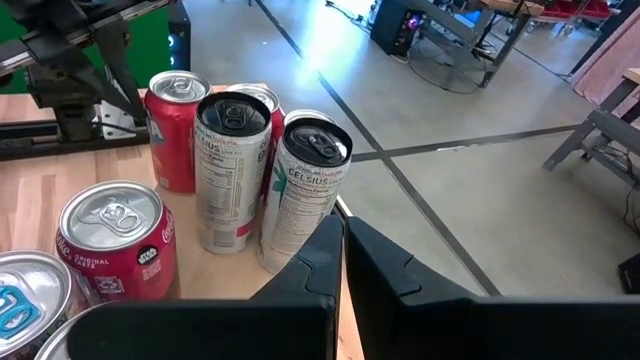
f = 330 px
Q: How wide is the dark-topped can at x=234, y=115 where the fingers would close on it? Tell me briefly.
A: To grasp the dark-topped can at x=234, y=115, the gripper must open about 5.2 centimeters.
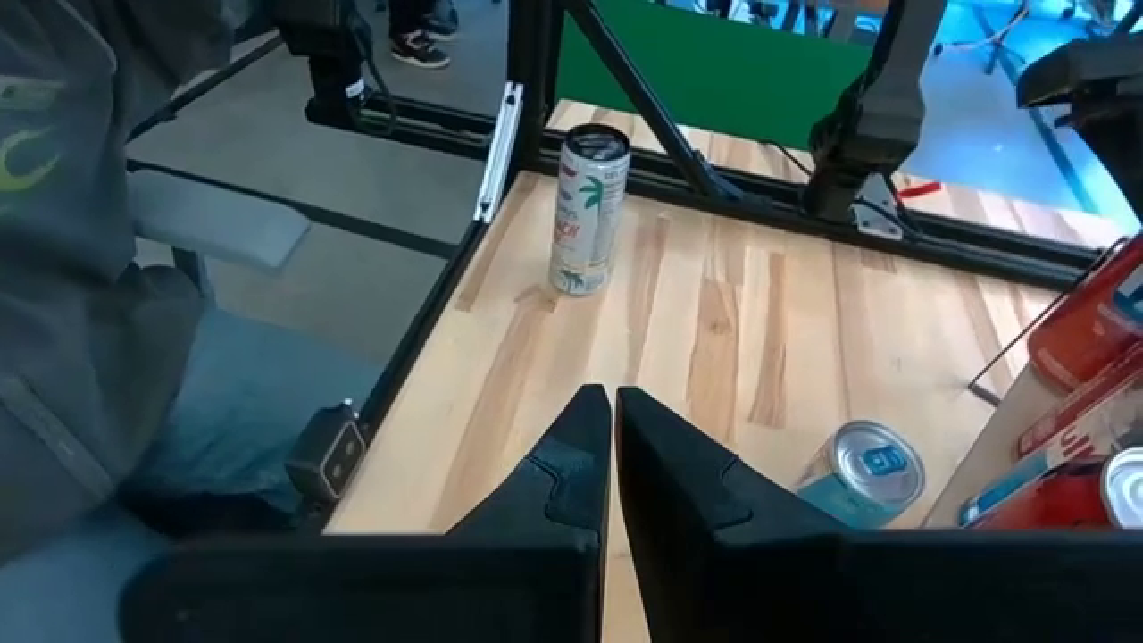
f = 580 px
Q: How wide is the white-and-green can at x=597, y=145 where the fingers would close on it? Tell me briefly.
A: To grasp the white-and-green can at x=597, y=145, the gripper must open about 5.7 centimeters.
